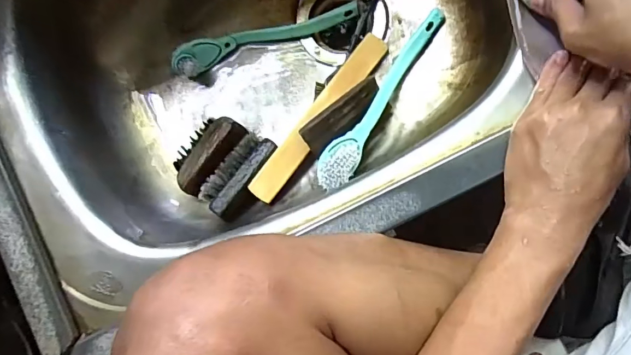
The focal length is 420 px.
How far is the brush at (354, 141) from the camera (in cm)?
46.8
